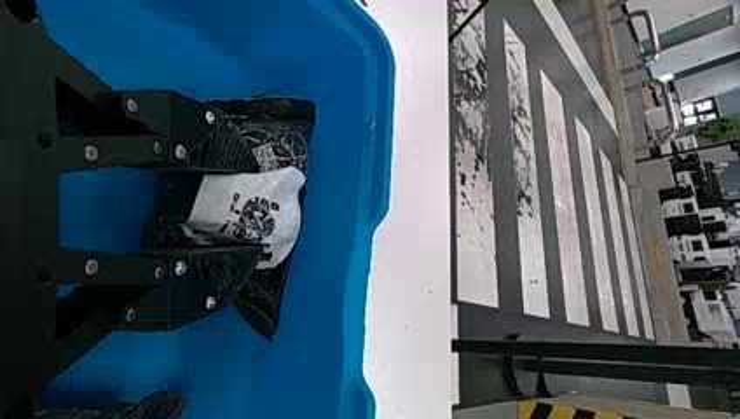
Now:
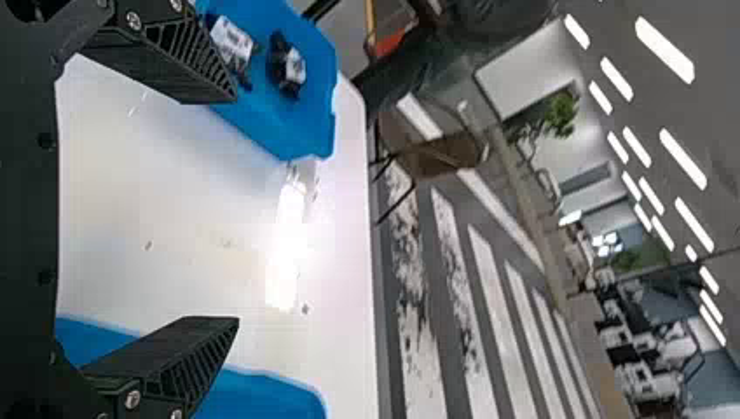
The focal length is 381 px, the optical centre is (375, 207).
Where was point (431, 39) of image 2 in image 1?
out of view
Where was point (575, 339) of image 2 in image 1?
[634, 203]
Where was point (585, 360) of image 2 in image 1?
[640, 225]
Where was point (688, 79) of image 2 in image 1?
out of view
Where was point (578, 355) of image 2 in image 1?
[634, 220]
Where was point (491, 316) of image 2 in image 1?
[552, 168]
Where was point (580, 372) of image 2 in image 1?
[632, 235]
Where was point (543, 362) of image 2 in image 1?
[598, 220]
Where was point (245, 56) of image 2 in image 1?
out of view
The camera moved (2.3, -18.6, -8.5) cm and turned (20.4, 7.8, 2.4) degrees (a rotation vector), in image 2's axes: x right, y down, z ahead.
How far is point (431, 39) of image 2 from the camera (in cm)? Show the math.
In image 1: out of view, so can't triangulate
Depth ≈ 141.3 cm
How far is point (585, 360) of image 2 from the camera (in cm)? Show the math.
In image 1: (640, 225)
Lens distortion: small
Corrected for the turn = (640, 225) rotated by (-20.4, -7.8, -2.4) degrees = (589, 351)
Shift in y = 351 - 360 = -9 px, too small to triangulate
Depth ≈ 574.7 cm
